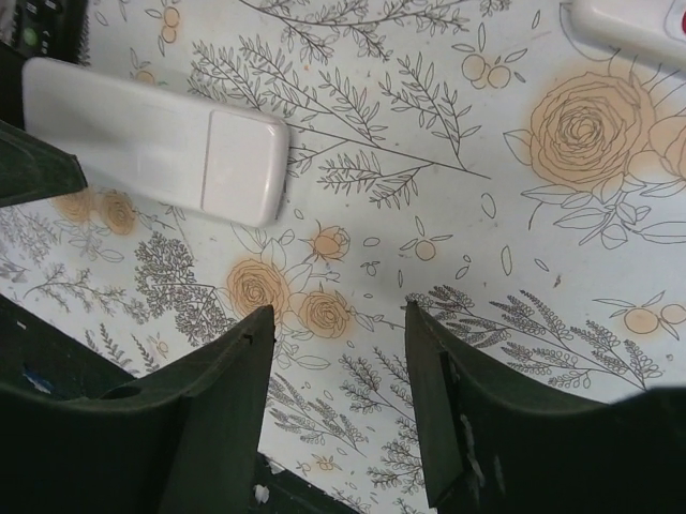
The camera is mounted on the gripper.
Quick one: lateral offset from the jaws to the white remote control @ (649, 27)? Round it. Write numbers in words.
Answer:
Nine centimetres to the right
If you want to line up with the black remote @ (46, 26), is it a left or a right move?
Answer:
Left
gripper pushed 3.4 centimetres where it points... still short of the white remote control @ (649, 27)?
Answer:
Yes
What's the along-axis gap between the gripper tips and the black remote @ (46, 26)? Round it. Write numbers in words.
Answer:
Fifteen centimetres
